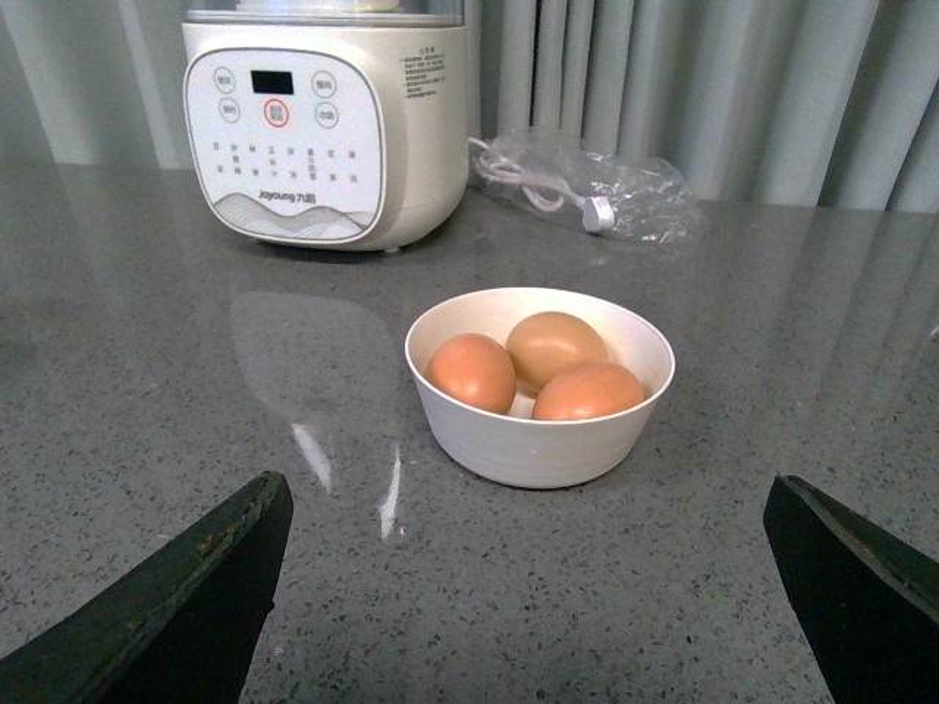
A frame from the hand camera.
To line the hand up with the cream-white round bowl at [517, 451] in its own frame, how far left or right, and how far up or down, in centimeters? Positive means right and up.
[1.0, -7.6]
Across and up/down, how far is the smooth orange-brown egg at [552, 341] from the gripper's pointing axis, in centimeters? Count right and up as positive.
[3.1, -6.4]
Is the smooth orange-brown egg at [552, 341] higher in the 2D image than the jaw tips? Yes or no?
Yes.
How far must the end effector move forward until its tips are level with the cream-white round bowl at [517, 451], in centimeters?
10.5
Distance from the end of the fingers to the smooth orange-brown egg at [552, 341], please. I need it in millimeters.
186
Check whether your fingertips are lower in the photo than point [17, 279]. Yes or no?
Yes.
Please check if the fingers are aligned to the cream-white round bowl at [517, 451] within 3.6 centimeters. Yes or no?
No.
